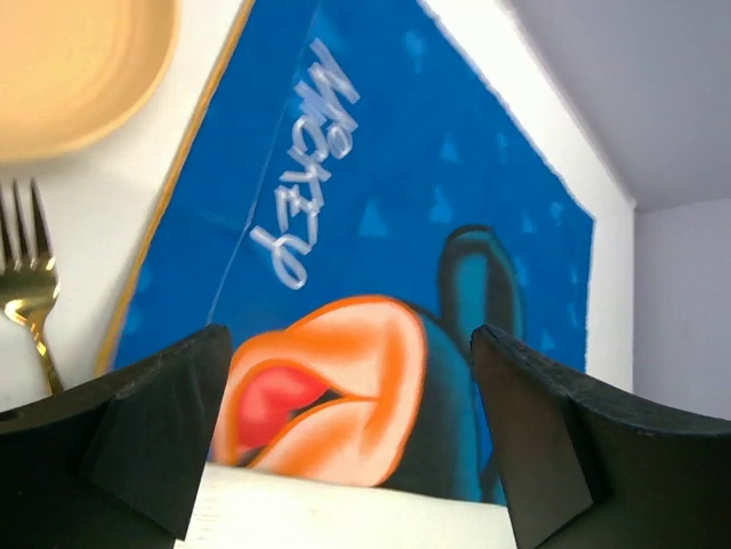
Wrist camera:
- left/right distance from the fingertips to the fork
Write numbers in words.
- Fourteen centimetres left
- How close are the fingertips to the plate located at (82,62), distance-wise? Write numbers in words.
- Eighteen centimetres
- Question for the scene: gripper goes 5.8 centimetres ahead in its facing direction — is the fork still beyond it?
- No
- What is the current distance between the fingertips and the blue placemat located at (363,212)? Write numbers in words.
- Nineteen centimetres
